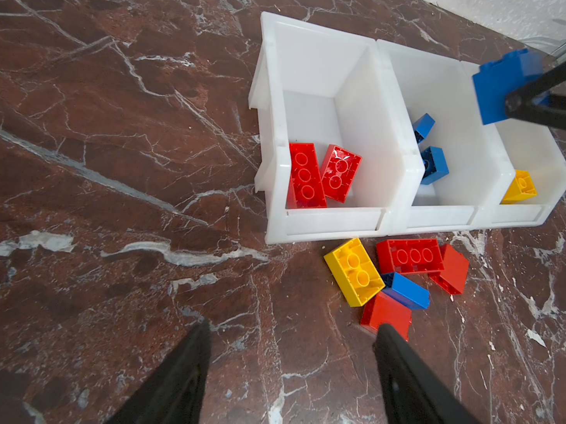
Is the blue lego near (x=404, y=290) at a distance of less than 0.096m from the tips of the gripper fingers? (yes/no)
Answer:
No
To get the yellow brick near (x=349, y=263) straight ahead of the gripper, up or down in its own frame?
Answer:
It's down.
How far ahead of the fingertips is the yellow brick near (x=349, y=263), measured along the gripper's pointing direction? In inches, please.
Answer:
Approximately 5.0in.
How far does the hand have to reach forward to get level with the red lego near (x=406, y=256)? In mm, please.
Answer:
139mm along the approach axis.
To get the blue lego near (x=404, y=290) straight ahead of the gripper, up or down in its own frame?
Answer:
It's down.
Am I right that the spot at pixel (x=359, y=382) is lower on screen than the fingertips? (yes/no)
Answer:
Yes.
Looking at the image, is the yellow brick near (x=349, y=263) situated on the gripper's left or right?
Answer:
Going by the photo, right.
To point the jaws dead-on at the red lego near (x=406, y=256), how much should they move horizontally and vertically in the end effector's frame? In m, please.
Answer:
The gripper should go 0.114m to the right and 0.082m down.
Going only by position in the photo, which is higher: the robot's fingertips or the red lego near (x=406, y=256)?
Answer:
In the photo, the red lego near (x=406, y=256) appears higher than the robot's fingertips.
